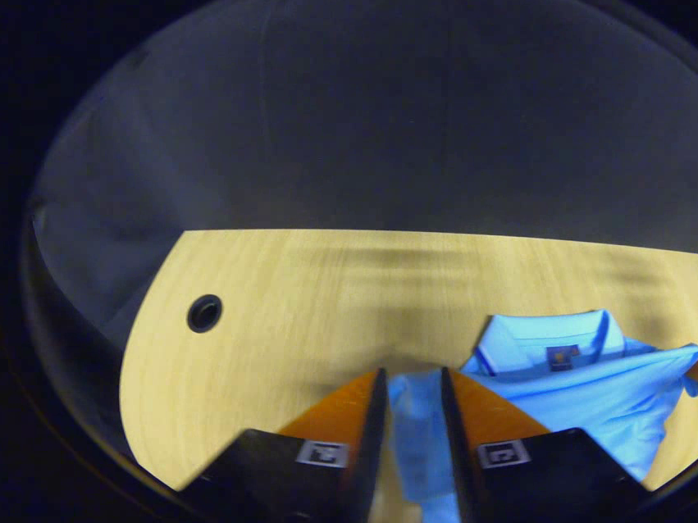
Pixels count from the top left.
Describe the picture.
A gripper with black and orange fingers holds part of a light blue shirt over a pale wooden table, with a dark surface beyond it.

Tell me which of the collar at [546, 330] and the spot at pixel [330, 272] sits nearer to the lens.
collar at [546, 330]

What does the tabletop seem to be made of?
Pale wood or wood laminate

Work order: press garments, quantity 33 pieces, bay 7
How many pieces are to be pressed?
33 pieces

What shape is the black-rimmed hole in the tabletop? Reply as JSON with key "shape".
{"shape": "round"}

